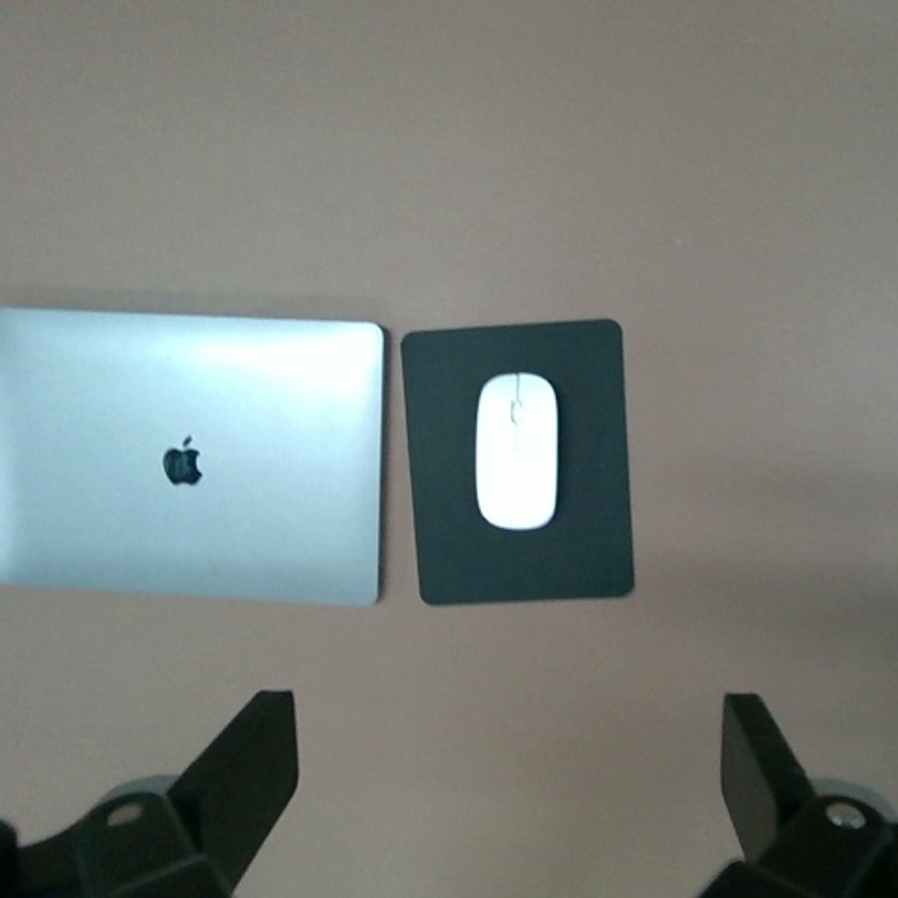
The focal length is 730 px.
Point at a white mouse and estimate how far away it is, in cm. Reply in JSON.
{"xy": [517, 449], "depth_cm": 52.6}
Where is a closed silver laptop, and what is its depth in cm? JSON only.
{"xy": [184, 455], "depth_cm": 54.7}
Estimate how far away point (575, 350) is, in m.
0.535
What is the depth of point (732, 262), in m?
0.526
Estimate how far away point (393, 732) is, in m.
0.568
